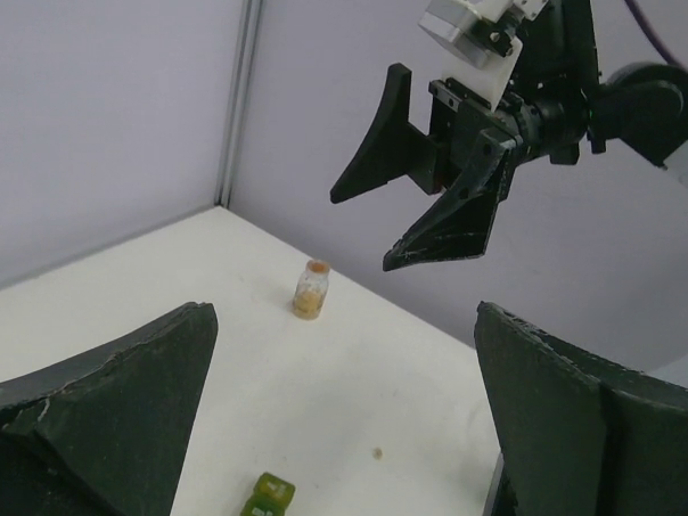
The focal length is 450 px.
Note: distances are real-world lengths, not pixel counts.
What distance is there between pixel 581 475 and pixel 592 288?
2.450 ft

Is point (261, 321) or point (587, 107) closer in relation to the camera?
point (587, 107)

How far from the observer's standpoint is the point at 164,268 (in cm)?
76.1

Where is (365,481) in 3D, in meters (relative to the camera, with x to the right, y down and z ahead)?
(0.026, 0.272, 0.541)

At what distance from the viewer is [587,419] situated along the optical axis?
0.079 metres

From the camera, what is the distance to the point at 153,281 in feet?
2.383

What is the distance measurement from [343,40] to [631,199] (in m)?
0.533

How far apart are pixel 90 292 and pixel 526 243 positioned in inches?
27.67

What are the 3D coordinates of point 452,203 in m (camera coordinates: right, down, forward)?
(0.074, -0.037, 0.306)

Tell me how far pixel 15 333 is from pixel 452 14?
24.83 inches

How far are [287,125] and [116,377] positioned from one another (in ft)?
2.790

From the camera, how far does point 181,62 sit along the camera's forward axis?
0.751 meters

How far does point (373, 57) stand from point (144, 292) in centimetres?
54.4

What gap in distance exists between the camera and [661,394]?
0.073 metres

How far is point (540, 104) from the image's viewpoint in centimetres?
33.8

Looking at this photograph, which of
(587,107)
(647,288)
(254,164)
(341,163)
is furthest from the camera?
(254,164)

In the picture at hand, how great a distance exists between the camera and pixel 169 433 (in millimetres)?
113

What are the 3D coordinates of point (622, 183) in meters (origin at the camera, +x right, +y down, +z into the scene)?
(0.416, -0.111, 0.662)

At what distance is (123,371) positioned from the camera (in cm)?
9.0

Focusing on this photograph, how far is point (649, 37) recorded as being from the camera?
0.456 metres

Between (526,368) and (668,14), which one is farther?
(668,14)

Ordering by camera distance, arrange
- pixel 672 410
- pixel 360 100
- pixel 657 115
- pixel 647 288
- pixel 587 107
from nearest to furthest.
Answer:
1. pixel 672 410
2. pixel 657 115
3. pixel 587 107
4. pixel 647 288
5. pixel 360 100

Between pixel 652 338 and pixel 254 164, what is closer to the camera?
pixel 652 338
